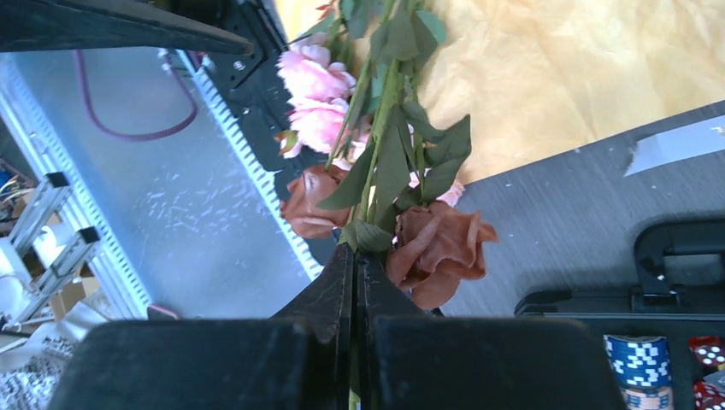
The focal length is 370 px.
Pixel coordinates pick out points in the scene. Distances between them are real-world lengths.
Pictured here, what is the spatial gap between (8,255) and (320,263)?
73.4 centimetres

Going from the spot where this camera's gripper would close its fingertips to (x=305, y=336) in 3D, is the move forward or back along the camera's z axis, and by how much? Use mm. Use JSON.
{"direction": "back", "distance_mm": 112}

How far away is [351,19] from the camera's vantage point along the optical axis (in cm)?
32.8

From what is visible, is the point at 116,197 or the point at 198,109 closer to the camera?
the point at 198,109

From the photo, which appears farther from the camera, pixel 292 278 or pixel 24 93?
pixel 24 93

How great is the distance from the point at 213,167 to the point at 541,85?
408 millimetres

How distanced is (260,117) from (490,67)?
26.7cm

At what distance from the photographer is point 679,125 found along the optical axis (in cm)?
28.5

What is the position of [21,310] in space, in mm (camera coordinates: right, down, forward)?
(-725, 221, 775)

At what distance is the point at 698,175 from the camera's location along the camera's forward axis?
11.31 inches

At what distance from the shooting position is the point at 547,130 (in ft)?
1.044

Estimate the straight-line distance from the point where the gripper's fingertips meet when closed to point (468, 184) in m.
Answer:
0.244

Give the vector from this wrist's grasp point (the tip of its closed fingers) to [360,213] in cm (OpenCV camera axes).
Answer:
(0.2, -1.4, -1.3)

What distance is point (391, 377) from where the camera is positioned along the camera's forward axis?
32 millimetres

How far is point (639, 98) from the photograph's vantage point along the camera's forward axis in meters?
0.281

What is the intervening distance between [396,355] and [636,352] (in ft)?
1.081

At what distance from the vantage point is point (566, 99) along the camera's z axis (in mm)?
307

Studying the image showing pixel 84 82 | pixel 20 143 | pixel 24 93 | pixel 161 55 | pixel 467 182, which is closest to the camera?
pixel 467 182

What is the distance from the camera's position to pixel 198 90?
483 mm

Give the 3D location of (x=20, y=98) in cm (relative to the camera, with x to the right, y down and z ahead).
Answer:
(-61.8, -19.3, 65.9)

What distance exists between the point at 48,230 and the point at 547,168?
2.853ft

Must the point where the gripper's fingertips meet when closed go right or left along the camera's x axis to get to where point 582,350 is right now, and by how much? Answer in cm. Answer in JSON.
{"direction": "right", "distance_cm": 2.2}

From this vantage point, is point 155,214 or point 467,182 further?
point 155,214

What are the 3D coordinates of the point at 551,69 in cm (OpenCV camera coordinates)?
(15.7, -11.4, 30.7)

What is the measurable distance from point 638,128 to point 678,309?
0.143 metres

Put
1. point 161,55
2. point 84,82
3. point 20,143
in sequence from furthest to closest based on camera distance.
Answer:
1. point 20,143
2. point 84,82
3. point 161,55

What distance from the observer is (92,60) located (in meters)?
0.558
